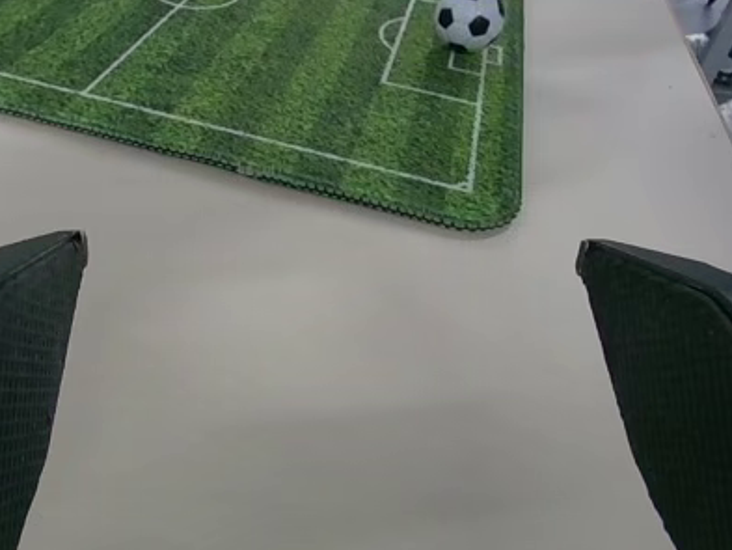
If I'm looking through this camera, how far away is the point at (600,261) in metres? 0.103
Of the point at (51,129) and the point at (310,513), which is a longer way from the camera? point at (51,129)
the depth at the point at (440,176) in metres? 0.183
What is the distance between the point at (464,373) and the point at (310,513), measured point to point in metres? 0.041
Depth ordering question: the point at (464,373) in front of the point at (325,524) relative to the camera? Reply YES or NO. NO
